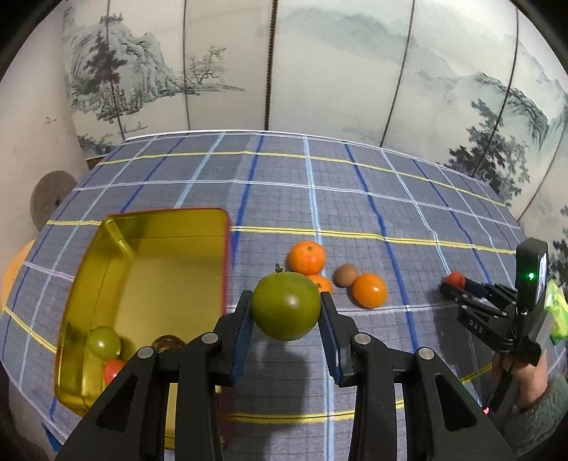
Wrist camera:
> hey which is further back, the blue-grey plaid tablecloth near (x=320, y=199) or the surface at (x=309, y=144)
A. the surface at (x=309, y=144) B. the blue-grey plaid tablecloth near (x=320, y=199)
A.
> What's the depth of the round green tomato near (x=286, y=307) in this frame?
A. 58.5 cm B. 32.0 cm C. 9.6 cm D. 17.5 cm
C.
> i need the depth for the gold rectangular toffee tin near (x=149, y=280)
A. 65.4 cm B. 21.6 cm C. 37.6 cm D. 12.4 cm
B.
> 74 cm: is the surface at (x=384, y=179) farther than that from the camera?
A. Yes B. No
B.
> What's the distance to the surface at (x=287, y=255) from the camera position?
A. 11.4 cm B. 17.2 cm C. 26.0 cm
C.
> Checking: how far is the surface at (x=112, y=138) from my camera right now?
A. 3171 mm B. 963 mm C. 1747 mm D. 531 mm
B.
